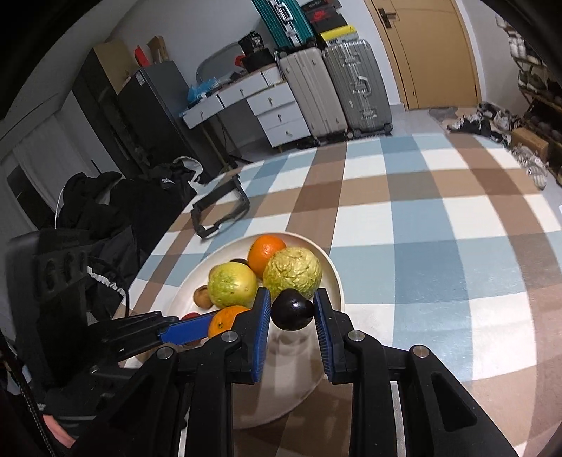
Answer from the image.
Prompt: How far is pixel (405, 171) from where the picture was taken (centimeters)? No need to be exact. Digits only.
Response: 26

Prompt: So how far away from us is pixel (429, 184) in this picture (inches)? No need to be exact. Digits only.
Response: 9

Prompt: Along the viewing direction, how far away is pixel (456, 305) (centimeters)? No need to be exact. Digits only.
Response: 13

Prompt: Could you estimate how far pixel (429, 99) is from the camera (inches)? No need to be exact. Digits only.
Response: 55

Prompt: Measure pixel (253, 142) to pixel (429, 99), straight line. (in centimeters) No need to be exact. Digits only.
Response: 189

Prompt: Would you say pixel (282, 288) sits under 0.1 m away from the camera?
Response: no

